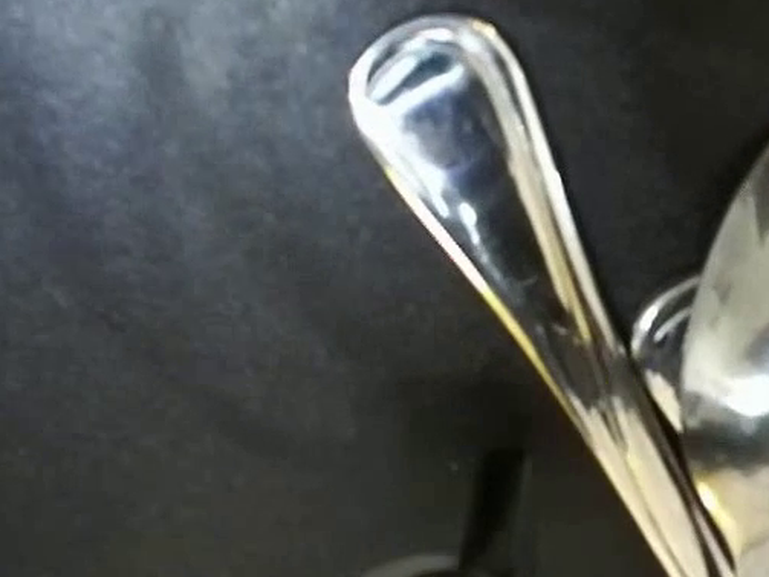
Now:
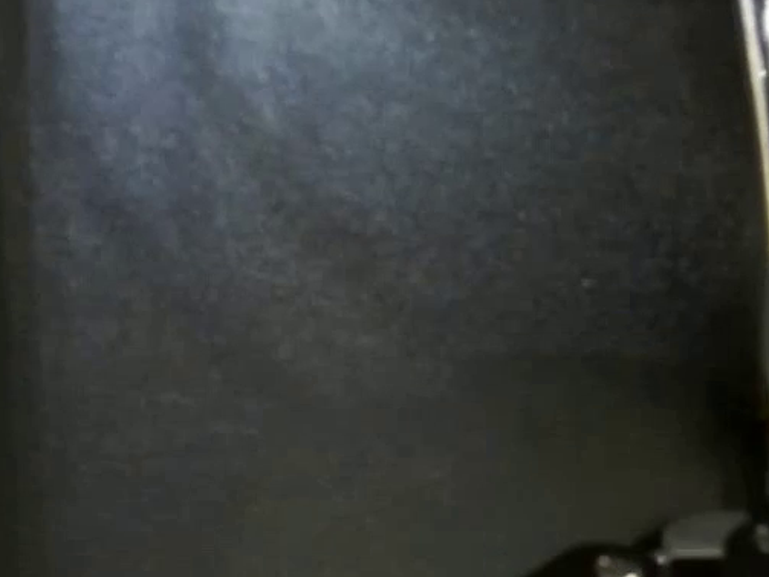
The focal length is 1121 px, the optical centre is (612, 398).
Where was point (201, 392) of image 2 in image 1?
[79, 572]
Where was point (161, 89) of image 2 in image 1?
[37, 291]
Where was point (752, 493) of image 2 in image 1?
on the gripper
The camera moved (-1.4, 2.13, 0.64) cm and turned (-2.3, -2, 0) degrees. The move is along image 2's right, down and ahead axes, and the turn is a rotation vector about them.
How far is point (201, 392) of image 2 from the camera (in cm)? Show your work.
In image 1: (79, 572)
Lens distortion: small
Without the rotation = (79, 572) rotated by (2.3, 2, 0) degrees = (129, 524)
Shift in y = 524 - 392 = 132 px
Pixels from centre = 524 - 398 = 126 px
Depth = (focal length * move down - pixels from centre * move ahead) / shift = (1121 * 2.13 - 126 * 0.64) / 132 = (2387.73 - 80.64) / 132 = 2307.09 / 132 = 17.5 cm
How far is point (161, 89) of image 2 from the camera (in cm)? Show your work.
In image 1: (37, 291)
Lens distortion: small
Without the rotation = (37, 291) rotated by (2.3, 2, 0) degrees = (83, 248)
Shift in y = 248 - 89 = 159 px
Pixels from centre = 248 - 398 = -150 px
Depth = (focal length * move down - pixels from centre * move ahead) / shift = (1121 * 2.13 - (-150) * 0.64) / 159 = (2387.73 - (-96)) / 159 = 2483.73 / 159 = 15.6 cm
